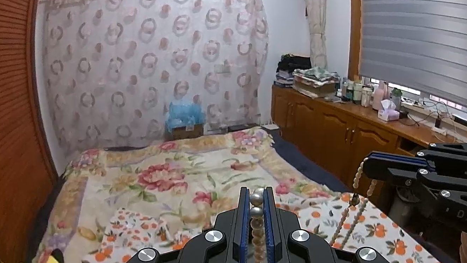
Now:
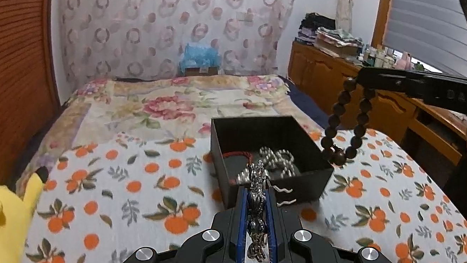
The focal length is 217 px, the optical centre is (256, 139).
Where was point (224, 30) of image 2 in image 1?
[204, 85]
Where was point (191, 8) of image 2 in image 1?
[169, 66]
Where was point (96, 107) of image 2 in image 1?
[93, 181]
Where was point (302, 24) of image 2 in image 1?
[279, 66]
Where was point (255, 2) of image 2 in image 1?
[230, 52]
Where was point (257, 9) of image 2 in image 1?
[234, 59]
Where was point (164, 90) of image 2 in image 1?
[154, 157]
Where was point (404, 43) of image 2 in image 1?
[379, 70]
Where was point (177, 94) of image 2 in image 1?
[167, 161]
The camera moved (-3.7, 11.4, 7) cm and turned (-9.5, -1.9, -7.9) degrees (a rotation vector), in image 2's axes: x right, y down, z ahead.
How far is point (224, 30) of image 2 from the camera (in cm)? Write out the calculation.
Same point in image 1: (204, 85)
Lens distortion: too large to triangulate
Estimated depth: about 188.9 cm
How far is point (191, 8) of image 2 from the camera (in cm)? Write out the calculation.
Same point in image 1: (169, 66)
Lens distortion: too large to triangulate
Estimated depth: about 165.2 cm
